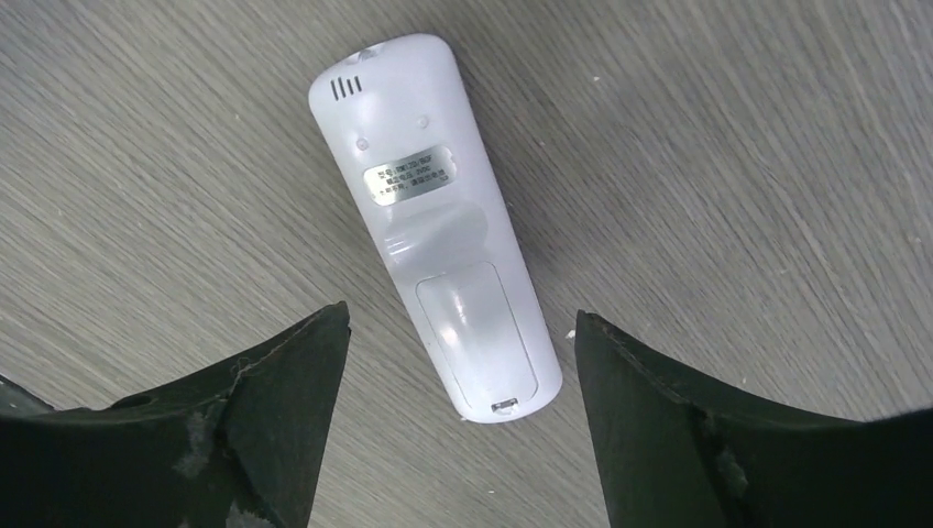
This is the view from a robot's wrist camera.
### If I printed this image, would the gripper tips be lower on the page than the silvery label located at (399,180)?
yes

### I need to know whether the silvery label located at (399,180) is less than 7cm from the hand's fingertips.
yes

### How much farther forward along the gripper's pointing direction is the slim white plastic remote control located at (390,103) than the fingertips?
1.5in

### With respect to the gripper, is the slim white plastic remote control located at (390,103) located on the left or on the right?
left

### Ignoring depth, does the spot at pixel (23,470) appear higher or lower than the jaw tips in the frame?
lower

